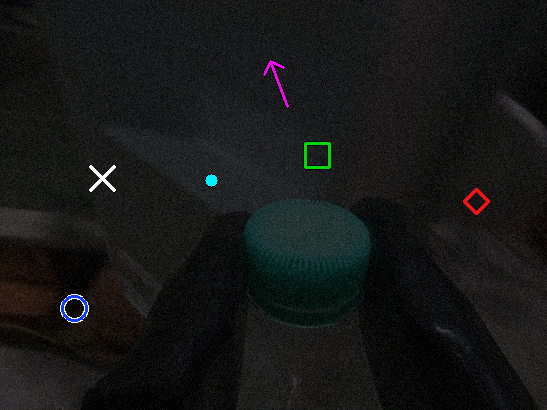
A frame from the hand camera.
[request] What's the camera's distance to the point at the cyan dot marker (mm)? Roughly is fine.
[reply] 335mm
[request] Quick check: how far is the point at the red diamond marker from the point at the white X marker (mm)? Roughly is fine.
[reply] 432mm
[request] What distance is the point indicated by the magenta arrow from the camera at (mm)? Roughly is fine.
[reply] 284mm
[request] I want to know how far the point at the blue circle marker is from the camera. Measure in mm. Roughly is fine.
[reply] 897mm
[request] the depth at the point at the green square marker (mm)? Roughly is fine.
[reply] 289mm
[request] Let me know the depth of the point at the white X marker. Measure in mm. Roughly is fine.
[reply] 461mm
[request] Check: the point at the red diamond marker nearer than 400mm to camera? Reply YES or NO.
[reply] YES
